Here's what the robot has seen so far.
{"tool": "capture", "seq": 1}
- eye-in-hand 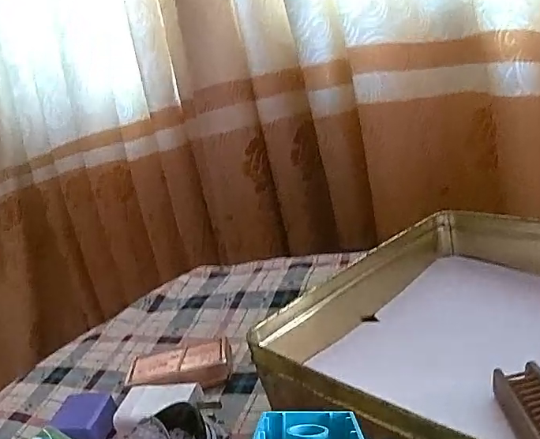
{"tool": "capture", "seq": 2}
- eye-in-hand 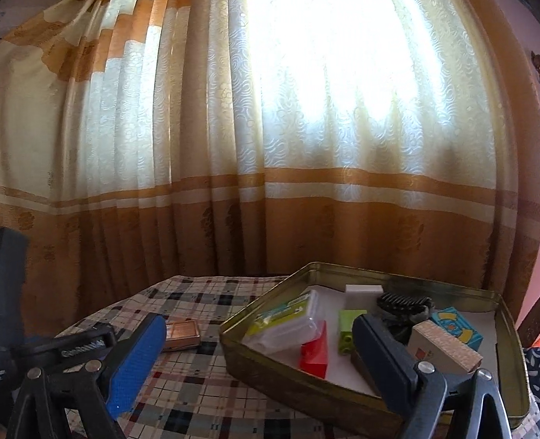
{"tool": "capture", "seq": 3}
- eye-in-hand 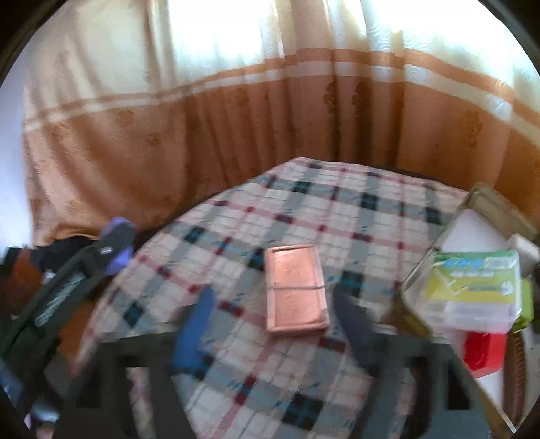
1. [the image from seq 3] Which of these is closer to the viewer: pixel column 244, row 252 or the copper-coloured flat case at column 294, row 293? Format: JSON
{"value": "copper-coloured flat case at column 294, row 293"}
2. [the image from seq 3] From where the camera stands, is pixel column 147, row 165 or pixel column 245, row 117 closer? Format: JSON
{"value": "pixel column 245, row 117"}
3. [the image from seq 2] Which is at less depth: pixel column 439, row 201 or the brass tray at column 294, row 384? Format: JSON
{"value": "brass tray at column 294, row 384"}
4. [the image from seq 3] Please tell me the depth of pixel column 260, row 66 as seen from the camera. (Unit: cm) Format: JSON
{"value_cm": 45}
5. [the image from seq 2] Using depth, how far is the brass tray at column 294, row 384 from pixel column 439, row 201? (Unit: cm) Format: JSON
{"value_cm": 48}
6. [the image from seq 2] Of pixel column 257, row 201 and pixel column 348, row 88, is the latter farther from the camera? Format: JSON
{"value": false}
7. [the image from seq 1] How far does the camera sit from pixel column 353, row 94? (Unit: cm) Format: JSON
{"value_cm": 56}
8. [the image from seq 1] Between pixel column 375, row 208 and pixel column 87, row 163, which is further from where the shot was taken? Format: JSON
{"value": "pixel column 87, row 163"}
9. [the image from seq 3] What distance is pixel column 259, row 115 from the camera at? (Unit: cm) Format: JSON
{"value_cm": 58}
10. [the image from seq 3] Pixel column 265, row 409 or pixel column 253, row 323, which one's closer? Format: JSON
{"value": "pixel column 265, row 409"}
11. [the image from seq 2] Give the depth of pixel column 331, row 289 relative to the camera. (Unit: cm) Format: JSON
{"value_cm": 34}
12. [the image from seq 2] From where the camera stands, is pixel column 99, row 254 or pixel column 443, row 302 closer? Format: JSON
{"value": "pixel column 443, row 302"}
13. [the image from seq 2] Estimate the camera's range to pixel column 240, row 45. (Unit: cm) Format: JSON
{"value_cm": 49}
